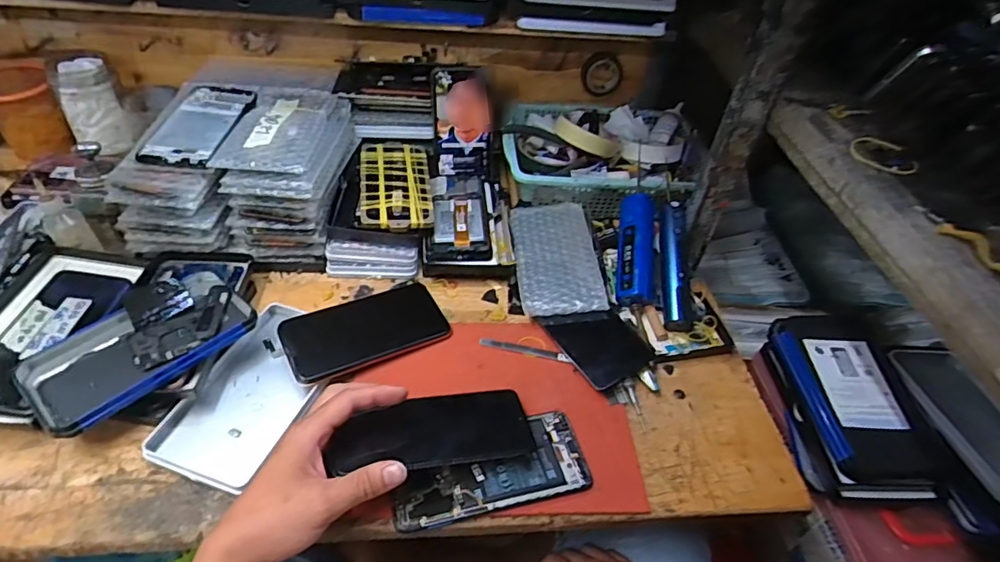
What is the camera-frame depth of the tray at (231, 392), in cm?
51.0
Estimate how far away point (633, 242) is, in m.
0.617
